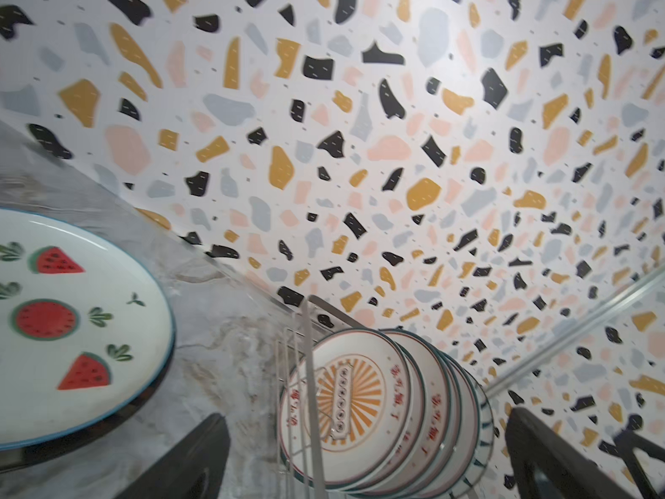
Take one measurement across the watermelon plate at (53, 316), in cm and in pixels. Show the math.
Actual span ≈ 3.4 cm
Edge pixels: (45, 300), (45, 339)
Apparent span = 339 - 300 = 39 px
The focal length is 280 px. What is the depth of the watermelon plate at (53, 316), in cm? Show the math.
Depth = focal length * actual span / apparent span = 280 * 3.4 / 39 = 24.4 cm
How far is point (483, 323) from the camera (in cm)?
75.1
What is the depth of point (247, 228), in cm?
50.1
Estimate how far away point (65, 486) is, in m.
0.21
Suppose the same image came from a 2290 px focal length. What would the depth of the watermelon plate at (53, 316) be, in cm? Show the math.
Depth = focal length * actual span / apparent span = 2290 * 3.4 / 39 = 199.6 cm
